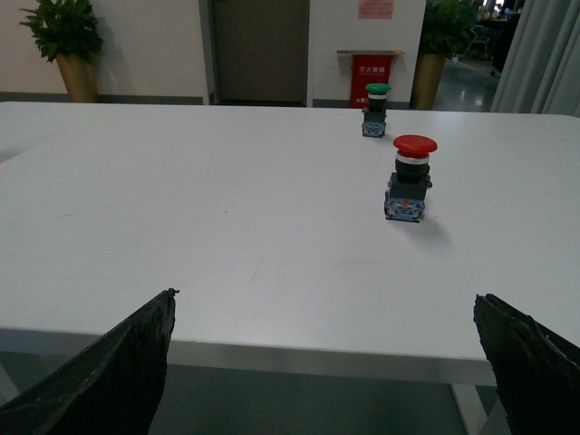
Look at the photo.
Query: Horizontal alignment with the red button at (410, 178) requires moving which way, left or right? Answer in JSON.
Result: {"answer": "right"}
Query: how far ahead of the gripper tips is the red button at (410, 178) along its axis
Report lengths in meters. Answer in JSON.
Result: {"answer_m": 0.223}
